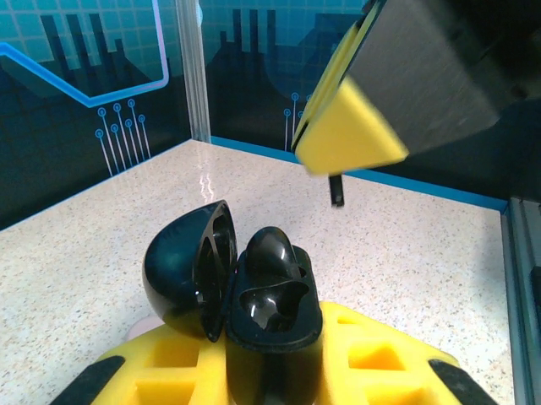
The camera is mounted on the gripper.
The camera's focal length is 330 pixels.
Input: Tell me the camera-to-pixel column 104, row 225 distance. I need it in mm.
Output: 535 millimeters.
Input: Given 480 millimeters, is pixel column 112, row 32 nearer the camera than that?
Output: Nope.
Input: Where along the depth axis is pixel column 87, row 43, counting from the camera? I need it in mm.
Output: 592 millimeters.
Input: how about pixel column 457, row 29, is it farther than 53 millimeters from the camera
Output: Yep.
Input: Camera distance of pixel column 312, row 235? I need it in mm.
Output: 512 millimeters.
